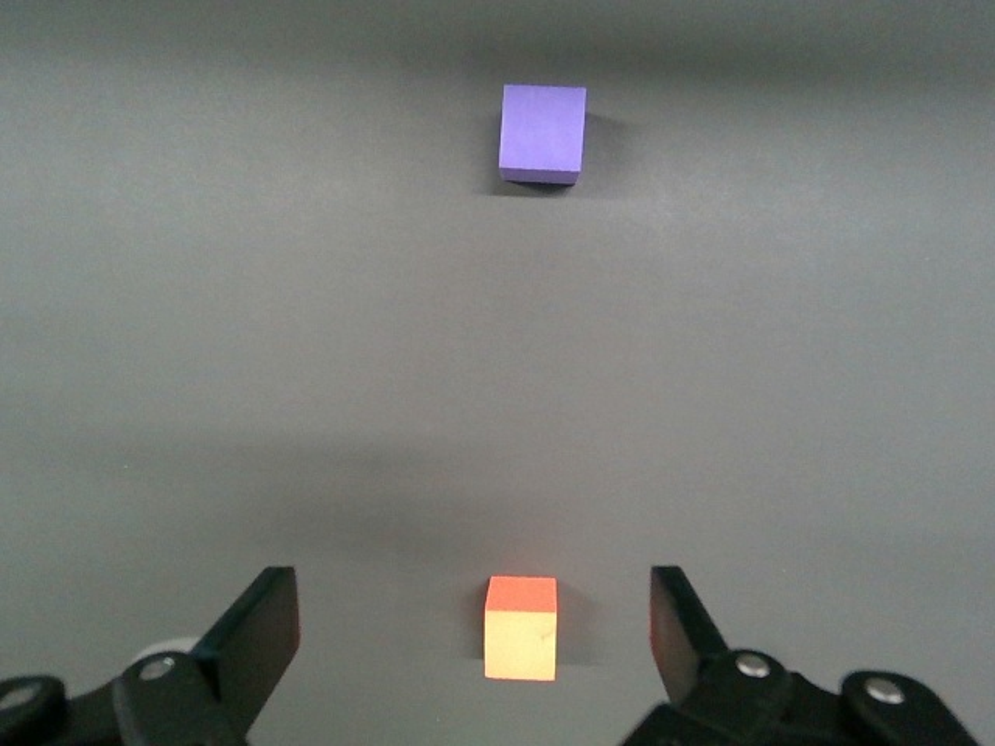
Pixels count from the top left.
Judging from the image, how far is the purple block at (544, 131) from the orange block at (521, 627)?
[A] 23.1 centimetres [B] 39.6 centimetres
[B]
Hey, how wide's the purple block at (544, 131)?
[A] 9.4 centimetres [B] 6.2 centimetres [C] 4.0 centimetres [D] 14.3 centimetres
[B]
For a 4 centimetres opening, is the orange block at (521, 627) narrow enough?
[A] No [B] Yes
[A]
